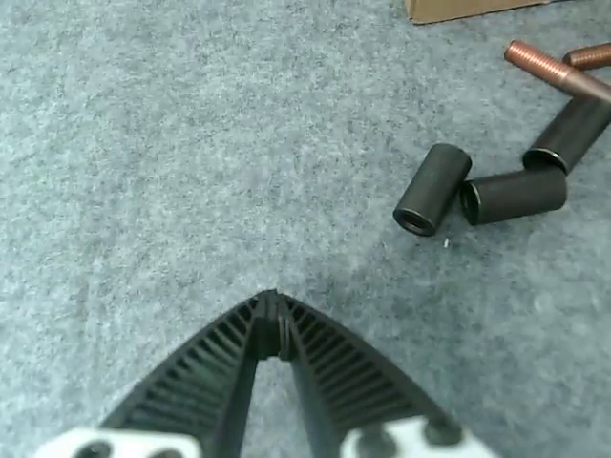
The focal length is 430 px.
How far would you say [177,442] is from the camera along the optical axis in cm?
7.1

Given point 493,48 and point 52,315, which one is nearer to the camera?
point 52,315

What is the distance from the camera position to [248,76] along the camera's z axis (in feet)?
0.691

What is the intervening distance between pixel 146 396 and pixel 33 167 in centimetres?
16.3

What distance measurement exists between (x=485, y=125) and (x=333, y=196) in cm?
7.4

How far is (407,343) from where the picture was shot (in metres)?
0.158

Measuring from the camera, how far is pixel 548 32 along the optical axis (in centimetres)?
20.6

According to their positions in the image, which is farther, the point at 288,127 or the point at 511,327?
the point at 288,127

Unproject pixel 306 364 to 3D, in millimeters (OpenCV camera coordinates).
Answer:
(1, 30, 96)

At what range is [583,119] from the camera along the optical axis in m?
0.170

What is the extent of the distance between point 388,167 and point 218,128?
0.263 feet

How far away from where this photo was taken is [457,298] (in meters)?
0.162

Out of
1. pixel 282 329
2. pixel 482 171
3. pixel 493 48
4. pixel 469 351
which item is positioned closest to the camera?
pixel 282 329

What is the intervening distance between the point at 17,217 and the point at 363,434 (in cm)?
18.4

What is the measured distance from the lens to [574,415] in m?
0.145

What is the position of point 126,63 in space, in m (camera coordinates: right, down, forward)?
(-0.090, -0.084, 0.219)

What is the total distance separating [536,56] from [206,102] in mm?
151

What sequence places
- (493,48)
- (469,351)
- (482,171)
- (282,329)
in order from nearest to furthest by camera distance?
(282,329), (469,351), (482,171), (493,48)

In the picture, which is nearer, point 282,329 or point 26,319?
point 282,329

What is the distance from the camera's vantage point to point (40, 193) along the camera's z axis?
195 mm

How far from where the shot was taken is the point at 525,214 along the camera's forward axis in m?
0.166

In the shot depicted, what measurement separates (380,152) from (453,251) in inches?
2.08

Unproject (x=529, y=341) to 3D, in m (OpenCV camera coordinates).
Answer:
(0.081, 0.040, 0.155)
